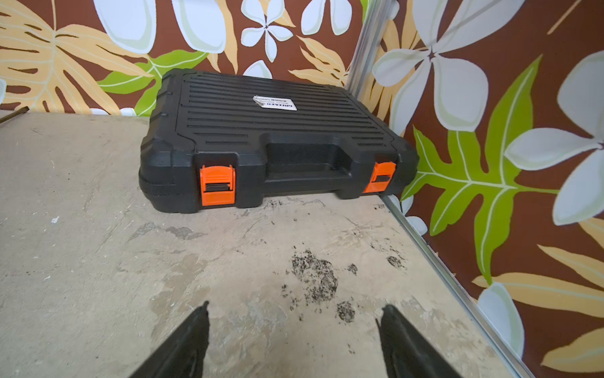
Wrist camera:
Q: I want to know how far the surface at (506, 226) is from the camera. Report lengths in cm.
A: 28.7
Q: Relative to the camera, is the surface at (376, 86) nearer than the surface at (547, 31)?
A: No
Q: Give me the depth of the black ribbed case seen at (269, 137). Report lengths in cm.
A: 28.3
